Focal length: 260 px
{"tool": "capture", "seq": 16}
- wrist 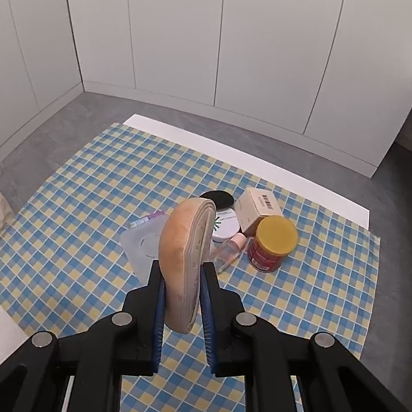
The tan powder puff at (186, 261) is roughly 17 millimetres across.
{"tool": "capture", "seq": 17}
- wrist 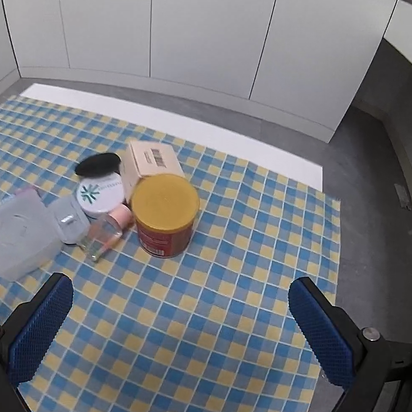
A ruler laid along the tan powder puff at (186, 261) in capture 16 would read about 61 millimetres.
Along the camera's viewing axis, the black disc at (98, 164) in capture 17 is 288 millimetres out.
